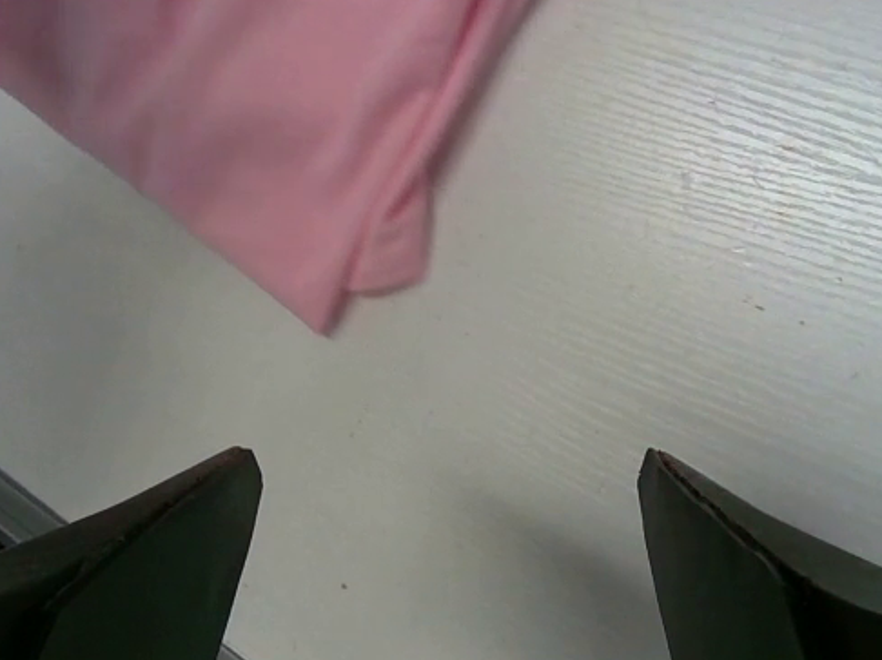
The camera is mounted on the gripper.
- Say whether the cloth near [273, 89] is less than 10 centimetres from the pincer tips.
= no
